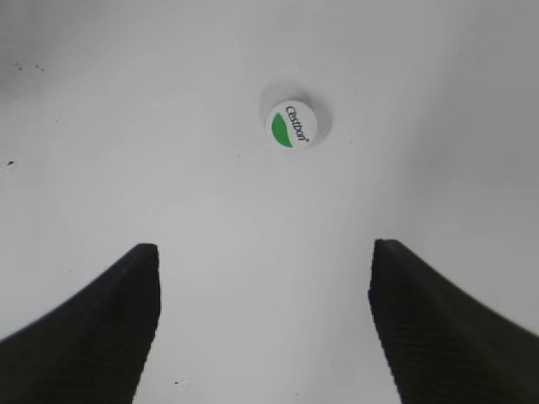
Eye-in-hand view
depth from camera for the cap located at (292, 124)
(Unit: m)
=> 0.226 m
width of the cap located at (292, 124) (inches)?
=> 1.0 in
